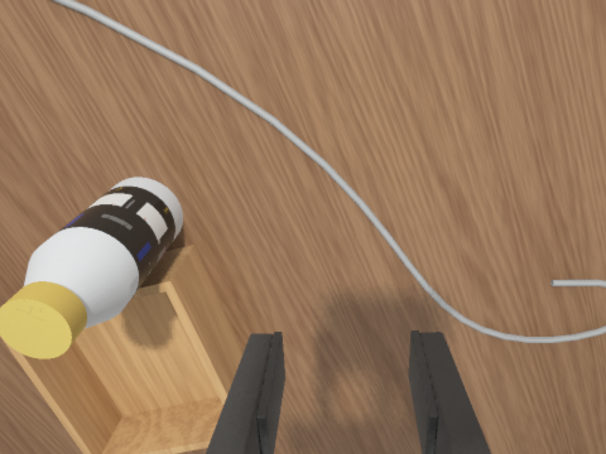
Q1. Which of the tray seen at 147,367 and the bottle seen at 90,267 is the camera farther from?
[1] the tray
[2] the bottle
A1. [1]

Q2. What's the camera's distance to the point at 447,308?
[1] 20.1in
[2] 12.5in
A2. [2]

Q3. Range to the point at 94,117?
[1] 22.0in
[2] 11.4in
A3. [2]

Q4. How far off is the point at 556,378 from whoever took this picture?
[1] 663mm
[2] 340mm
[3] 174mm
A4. [2]

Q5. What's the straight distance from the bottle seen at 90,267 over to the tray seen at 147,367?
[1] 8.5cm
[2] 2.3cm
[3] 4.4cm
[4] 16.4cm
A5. [4]

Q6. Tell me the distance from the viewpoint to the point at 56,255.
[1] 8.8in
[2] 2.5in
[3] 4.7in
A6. [1]

